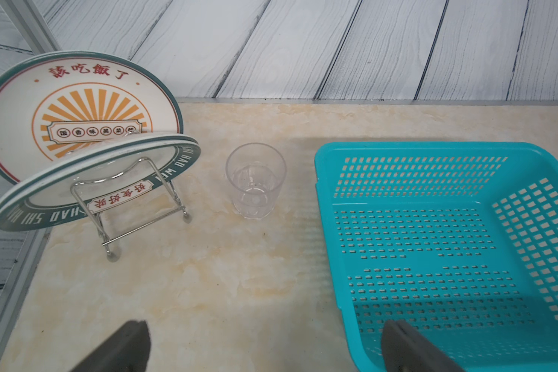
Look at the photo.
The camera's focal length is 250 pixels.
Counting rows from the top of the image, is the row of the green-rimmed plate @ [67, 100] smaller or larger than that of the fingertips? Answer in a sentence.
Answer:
The row number is smaller for the green-rimmed plate @ [67, 100].
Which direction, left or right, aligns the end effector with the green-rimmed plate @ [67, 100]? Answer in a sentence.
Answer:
The green-rimmed plate @ [67, 100] is positioned to the gripper's left.
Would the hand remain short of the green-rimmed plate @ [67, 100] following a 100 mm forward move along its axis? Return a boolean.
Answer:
true
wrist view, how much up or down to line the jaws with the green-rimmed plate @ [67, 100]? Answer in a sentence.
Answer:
Looking through the wrist camera, the vertical separation between the gripper's forward line and the green-rimmed plate @ [67, 100] is 40 mm up.
